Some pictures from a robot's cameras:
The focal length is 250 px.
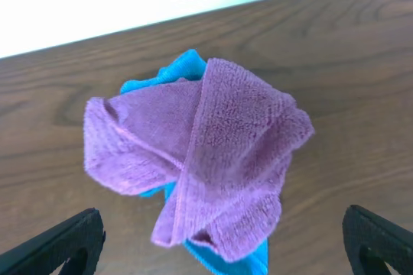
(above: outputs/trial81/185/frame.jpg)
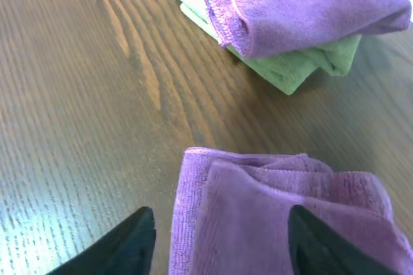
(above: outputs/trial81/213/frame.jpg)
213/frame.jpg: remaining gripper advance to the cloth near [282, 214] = 4.1 centimeters.
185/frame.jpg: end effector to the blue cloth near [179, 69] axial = 14.4 centimeters.
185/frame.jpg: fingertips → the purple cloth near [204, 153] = 8.4 centimeters.
